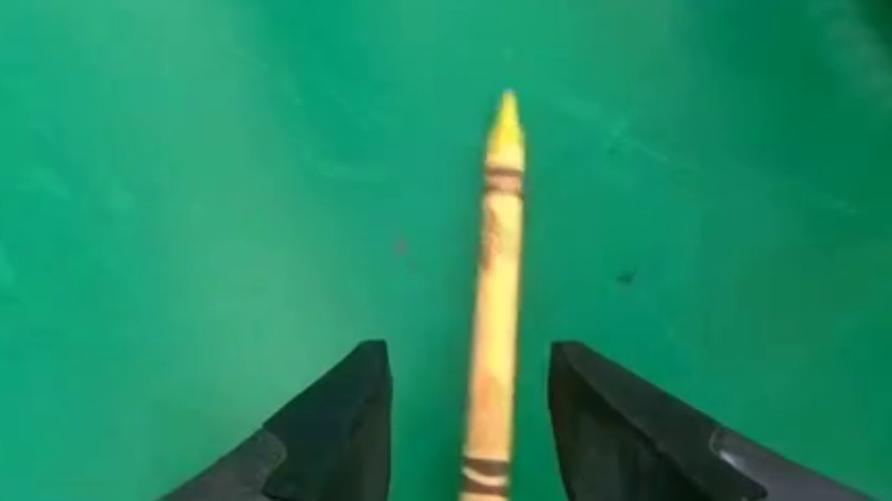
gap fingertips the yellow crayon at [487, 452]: 3 centimeters
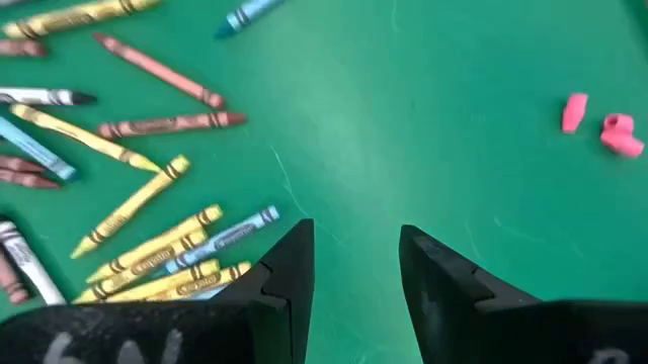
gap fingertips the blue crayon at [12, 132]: 22 centimeters
